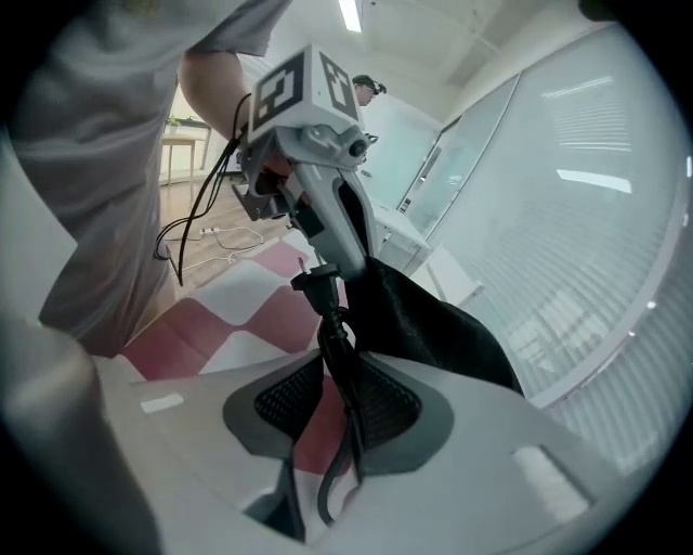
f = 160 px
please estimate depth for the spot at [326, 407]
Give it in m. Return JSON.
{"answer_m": 0.119}

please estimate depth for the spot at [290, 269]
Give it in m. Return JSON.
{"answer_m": 0.237}

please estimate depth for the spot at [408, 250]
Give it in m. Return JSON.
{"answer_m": 1.317}

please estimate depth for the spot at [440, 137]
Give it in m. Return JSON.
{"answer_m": 1.980}

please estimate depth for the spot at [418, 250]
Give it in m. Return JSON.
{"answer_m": 1.139}

